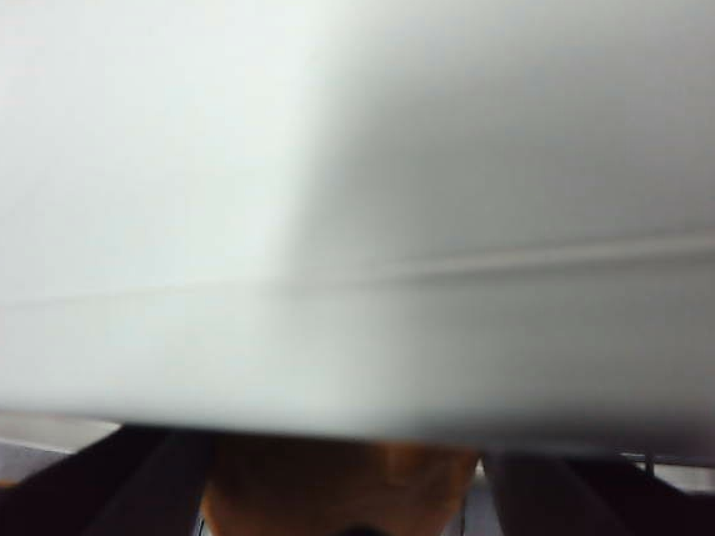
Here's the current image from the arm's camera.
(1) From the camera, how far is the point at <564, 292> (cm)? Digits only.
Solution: 8.1
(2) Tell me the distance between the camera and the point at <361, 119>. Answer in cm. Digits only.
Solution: 9.8
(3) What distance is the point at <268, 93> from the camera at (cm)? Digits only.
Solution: 10.4
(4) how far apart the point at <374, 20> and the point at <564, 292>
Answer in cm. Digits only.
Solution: 5.8
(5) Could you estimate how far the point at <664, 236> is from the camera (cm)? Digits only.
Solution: 7.8
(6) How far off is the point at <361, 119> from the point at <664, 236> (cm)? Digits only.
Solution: 5.1
